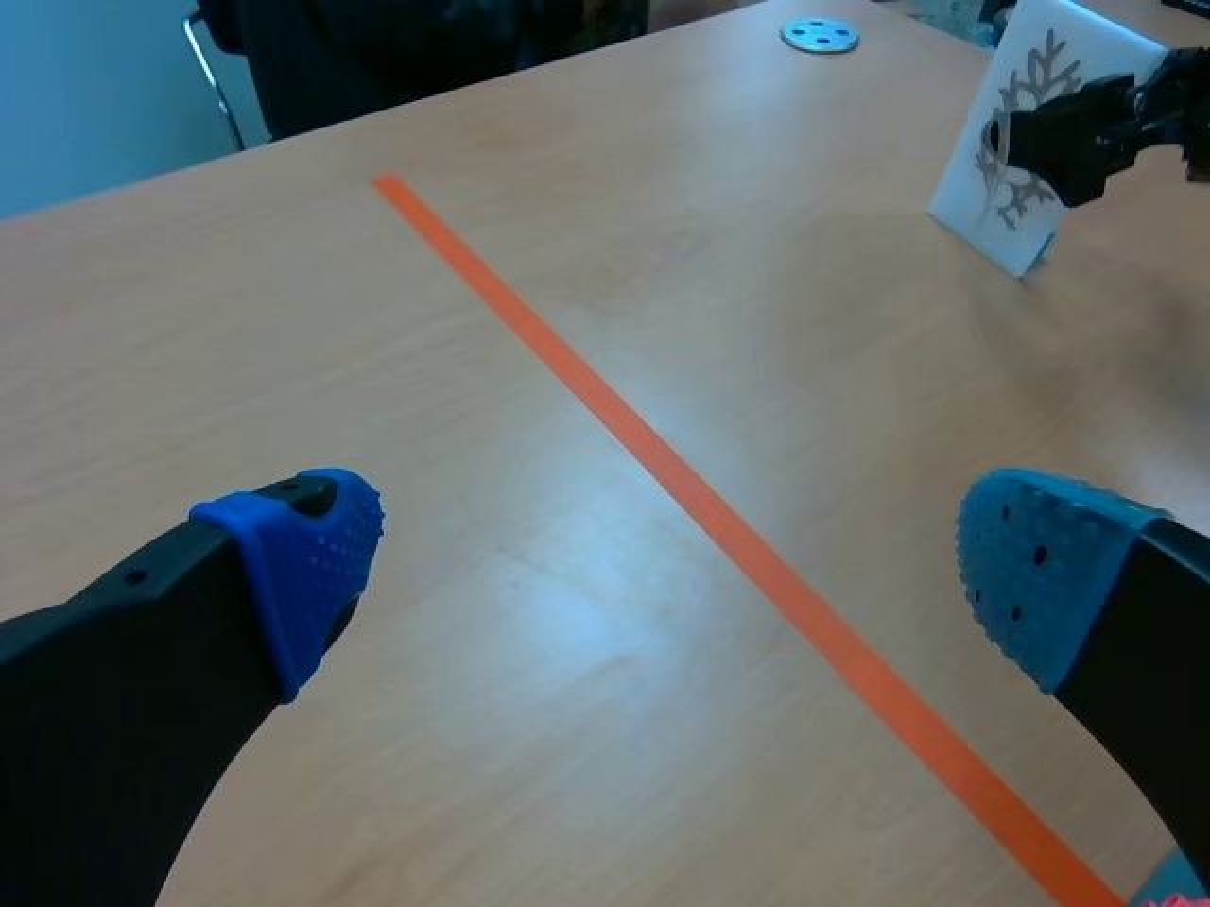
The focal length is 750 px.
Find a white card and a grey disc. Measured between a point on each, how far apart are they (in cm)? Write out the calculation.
White card: pixel (978, 195), depth ≈ 50.5 cm
Grey disc: pixel (819, 34), depth ≈ 73.3 cm
Offset in the image plane ≈ 24.9 cm
Depth offset = 73.3 − 50.5 = 22.8 cm
Distance = √(offset in the image plane² + depth offset²) = √(24.9² + 22.8²) = 33.8 cm
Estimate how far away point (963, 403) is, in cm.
42.1
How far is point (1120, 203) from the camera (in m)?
0.563
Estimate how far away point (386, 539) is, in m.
0.352
